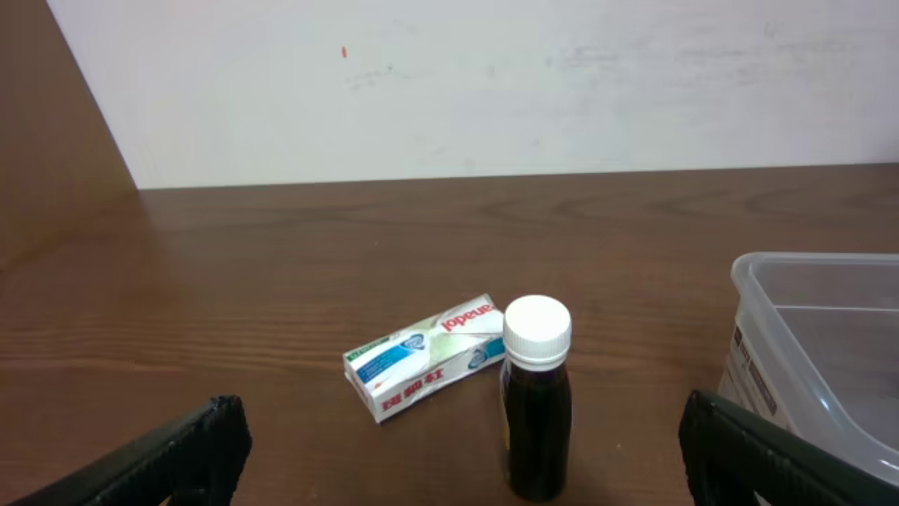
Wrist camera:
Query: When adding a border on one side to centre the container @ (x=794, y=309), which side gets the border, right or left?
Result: right
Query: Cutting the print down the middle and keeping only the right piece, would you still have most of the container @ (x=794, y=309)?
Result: yes
